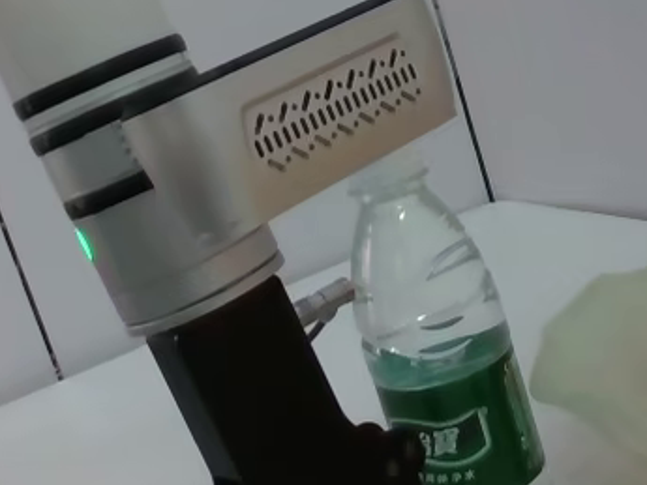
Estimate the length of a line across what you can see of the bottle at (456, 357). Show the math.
Physical size ≈ 5.8 cm
Opposite edges: (372, 385), (511, 339)
Size in pixels = √((511 - 372)² + (385 - 339)²) = 146 px
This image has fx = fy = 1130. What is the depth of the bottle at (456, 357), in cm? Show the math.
Depth = focal length × physical size / size in pixels = 1130 × 5.8 / 146 = 44.9 cm
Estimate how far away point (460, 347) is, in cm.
44.0
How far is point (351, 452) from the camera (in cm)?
35.9
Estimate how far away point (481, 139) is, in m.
1.01
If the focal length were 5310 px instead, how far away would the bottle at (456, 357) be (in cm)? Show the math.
Depth = focal length × physical size / size in pixels = 5310 × 5.8 / 146 = 210.9 cm
